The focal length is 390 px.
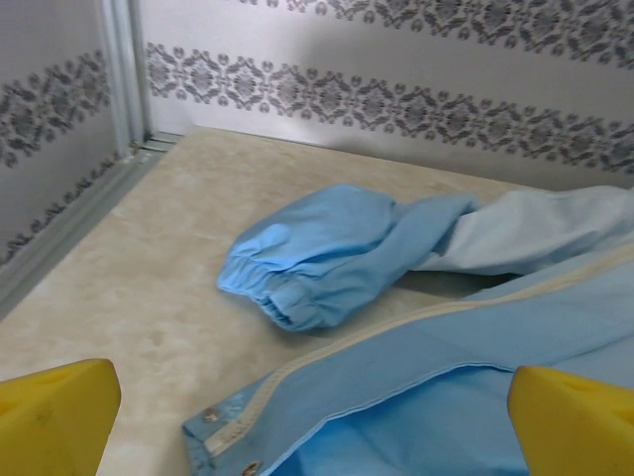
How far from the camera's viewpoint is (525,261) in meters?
0.327

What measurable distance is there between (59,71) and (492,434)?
0.499 metres

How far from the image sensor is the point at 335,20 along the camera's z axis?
0.480 m

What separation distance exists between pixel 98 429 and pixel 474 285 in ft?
1.146

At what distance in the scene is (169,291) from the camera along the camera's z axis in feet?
1.039

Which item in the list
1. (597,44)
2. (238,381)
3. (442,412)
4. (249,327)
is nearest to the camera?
(442,412)

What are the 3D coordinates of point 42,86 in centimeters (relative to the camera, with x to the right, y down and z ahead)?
(-27.1, -15.6, 38.9)

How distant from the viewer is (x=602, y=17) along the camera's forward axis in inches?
17.96

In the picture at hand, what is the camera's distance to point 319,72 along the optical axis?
518 millimetres

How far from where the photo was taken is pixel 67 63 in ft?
1.382

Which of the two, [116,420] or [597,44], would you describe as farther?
[597,44]

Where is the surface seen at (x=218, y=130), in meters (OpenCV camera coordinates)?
(-0.135, -0.163, 0.573)

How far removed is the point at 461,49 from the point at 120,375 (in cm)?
51.2

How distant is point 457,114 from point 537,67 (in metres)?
0.108

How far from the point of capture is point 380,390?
18.3 cm

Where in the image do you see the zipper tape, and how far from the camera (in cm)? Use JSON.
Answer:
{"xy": [396, 321], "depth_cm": 25.2}

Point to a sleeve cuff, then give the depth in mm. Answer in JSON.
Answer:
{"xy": [281, 294], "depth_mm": 285}

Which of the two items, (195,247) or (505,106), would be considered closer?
(195,247)

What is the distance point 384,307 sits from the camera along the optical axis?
0.335 meters
